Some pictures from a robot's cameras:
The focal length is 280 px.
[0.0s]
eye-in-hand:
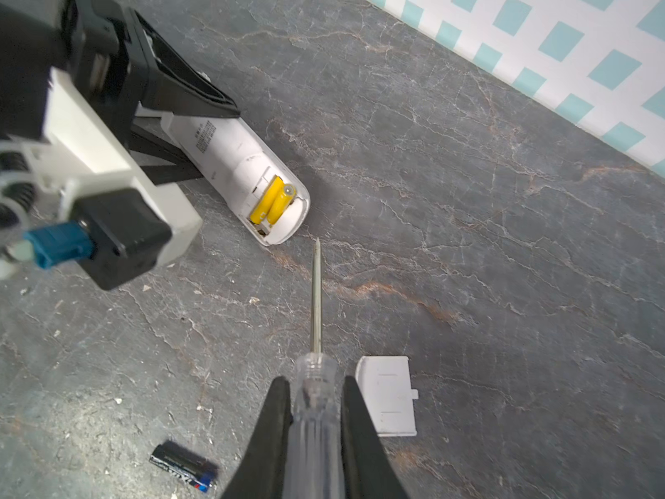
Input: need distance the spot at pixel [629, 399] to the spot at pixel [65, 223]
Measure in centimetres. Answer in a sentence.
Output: The distance from the spot at pixel [629, 399] to the spot at pixel [65, 223] is 37.6 centimetres.
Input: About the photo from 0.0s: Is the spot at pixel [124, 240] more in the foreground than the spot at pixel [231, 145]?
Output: Yes.
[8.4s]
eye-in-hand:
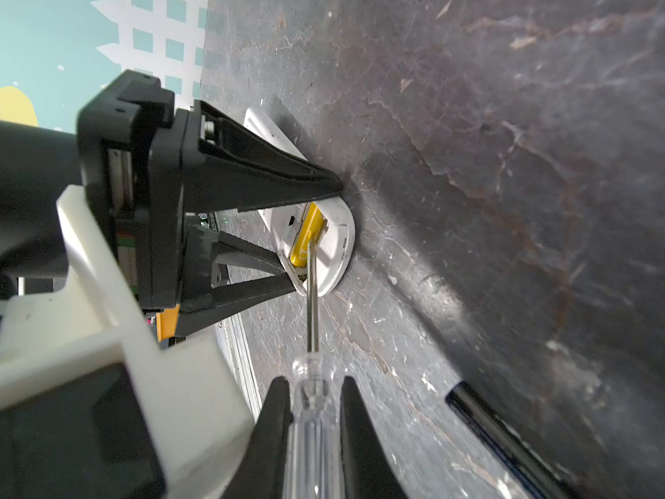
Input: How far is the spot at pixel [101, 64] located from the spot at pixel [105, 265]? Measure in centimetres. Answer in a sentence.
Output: From the spot at pixel [101, 64] to the spot at pixel [105, 265] it is 60.2 centimetres.
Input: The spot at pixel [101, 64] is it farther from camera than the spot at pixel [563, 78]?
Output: Yes.
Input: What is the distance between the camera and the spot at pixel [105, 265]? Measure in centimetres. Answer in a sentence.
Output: The range from the camera to the spot at pixel [105, 265] is 7.4 centimetres.
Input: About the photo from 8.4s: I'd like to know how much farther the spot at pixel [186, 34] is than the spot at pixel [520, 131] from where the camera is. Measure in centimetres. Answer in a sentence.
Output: Taking the spot at pixel [520, 131] as the reference, the spot at pixel [186, 34] is farther away by 39.8 centimetres.
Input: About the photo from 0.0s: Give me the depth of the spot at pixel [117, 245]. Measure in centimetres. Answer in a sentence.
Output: The range from the camera to the spot at pixel [117, 245] is 10.7 centimetres.
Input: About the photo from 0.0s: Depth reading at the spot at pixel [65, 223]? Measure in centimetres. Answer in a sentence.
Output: The depth of the spot at pixel [65, 223] is 10.7 centimetres.
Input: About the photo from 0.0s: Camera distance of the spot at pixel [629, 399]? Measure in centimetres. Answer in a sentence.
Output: By my estimate, the spot at pixel [629, 399] is 23.2 centimetres from the camera.
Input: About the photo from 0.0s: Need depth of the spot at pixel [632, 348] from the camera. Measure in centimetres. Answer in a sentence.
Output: Looking through the camera, the spot at pixel [632, 348] is about 24.6 centimetres away.
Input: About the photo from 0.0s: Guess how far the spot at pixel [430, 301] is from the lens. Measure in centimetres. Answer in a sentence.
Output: Along the camera's viewing axis, the spot at pixel [430, 301] is 24.2 centimetres out.
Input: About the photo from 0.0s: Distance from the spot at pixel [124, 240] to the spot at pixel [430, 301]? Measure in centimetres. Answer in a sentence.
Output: A string stretched from the spot at pixel [430, 301] to the spot at pixel [124, 240] would measure 21.8 centimetres.
